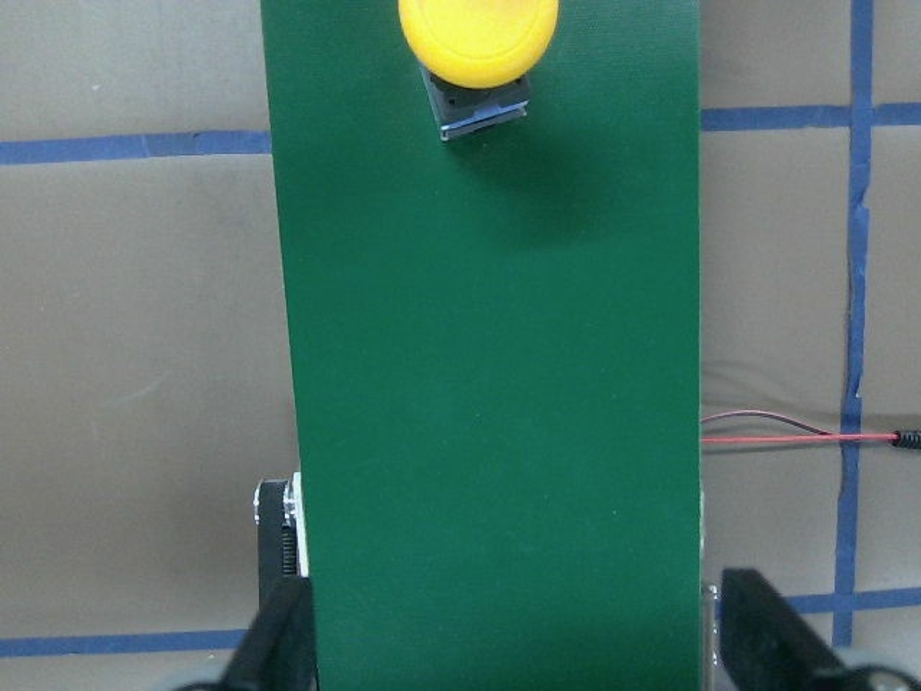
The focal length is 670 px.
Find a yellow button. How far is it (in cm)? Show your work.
Position in the image: (478, 43)
Edges: (409, 43), (549, 43)
Apparent size = 549 - 409 = 140 px
Actual size ~ 3.5 cm
Distance = focal length * actual size / apparent size = 670 * 3.5 / 140 = 16.8 cm
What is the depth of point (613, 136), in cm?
23.1
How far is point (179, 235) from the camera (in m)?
0.30
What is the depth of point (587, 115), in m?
0.23
